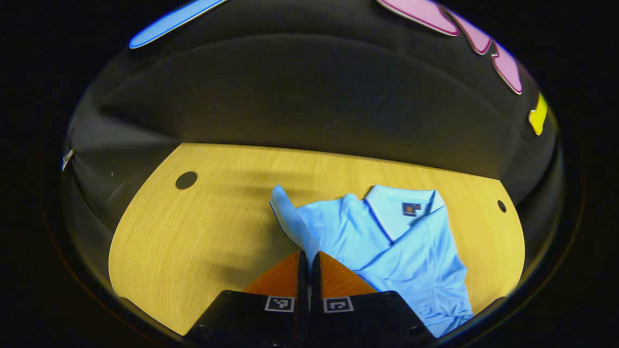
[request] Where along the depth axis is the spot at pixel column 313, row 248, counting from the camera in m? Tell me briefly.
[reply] About 0.143 m.
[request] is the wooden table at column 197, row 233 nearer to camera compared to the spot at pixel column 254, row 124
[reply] yes
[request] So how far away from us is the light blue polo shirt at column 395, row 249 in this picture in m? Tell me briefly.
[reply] Roughly 0.180 m.
